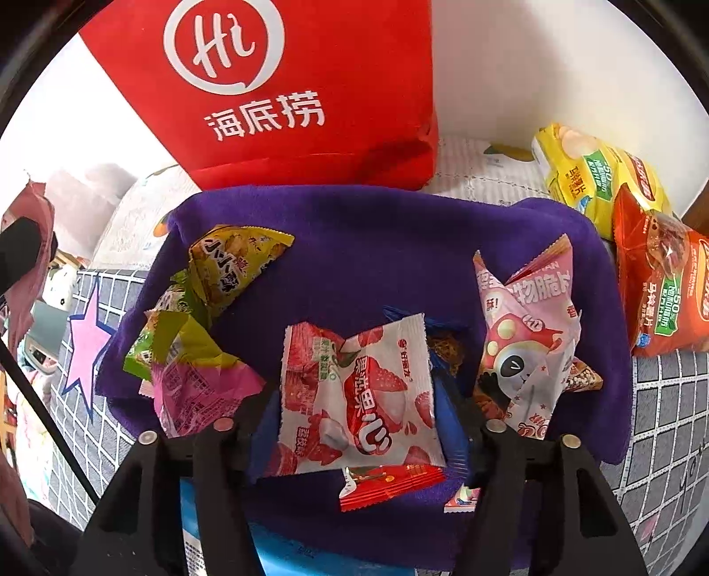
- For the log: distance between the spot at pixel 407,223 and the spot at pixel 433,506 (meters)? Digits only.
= 0.173
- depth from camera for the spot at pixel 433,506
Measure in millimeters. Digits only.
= 117
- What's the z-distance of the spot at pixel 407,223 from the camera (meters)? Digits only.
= 0.168
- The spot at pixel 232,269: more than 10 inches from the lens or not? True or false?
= False
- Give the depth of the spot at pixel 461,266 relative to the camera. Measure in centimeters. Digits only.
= 16.3
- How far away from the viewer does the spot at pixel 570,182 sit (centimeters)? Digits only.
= 14.9
